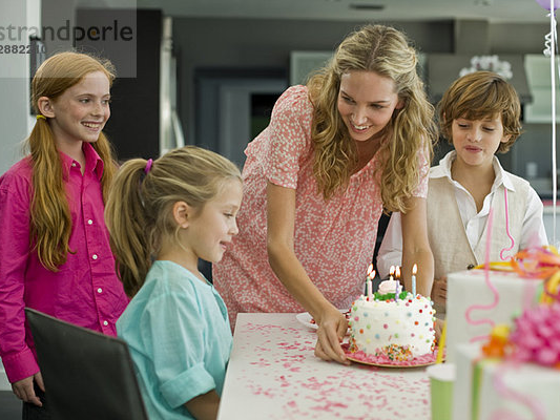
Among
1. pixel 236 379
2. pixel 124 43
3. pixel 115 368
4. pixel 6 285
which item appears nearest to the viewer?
pixel 115 368

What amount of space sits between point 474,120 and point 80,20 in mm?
3614

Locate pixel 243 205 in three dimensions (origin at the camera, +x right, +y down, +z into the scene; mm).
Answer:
(-96, -12, 1864)

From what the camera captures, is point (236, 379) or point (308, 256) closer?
point (236, 379)

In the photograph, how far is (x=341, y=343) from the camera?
141 centimetres

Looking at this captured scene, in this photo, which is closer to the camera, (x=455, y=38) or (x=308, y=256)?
(x=308, y=256)

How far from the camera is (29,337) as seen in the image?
183 cm

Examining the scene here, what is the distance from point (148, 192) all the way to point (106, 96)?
0.67m

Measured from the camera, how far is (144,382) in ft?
3.96

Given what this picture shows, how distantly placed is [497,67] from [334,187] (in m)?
5.23

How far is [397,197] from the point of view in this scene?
1.63 meters

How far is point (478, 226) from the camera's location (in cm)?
184

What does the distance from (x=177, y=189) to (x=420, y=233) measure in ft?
2.04

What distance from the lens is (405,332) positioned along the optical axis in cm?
127

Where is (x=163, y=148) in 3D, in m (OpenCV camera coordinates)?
(-0.82, -0.43, 5.03)

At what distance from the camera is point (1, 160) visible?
11.4ft

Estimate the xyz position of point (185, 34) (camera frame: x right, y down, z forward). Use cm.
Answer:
(-97, -181, 738)

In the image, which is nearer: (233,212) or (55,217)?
(233,212)

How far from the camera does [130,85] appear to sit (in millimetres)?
4742

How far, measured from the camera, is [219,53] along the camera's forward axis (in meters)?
7.43

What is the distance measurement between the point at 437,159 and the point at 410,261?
10.6 feet

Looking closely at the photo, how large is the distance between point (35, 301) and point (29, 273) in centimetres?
7

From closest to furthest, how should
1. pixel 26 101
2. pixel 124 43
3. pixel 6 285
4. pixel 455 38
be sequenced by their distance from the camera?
pixel 6 285
pixel 26 101
pixel 124 43
pixel 455 38
